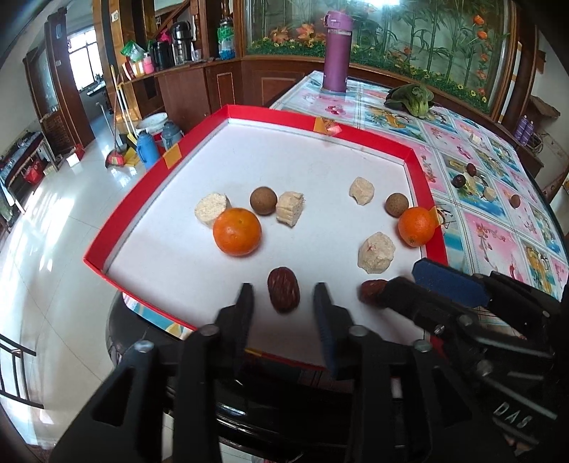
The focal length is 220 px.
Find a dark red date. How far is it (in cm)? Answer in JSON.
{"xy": [283, 294], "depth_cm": 12.2}
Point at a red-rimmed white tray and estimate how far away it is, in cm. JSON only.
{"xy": [171, 157], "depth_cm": 19.1}
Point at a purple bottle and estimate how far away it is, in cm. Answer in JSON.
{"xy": [337, 61], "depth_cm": 39.1}
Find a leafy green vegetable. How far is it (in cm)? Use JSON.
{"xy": [409, 98], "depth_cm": 36.3}
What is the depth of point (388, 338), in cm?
12.2
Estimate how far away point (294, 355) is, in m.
0.12
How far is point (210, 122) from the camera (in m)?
0.24
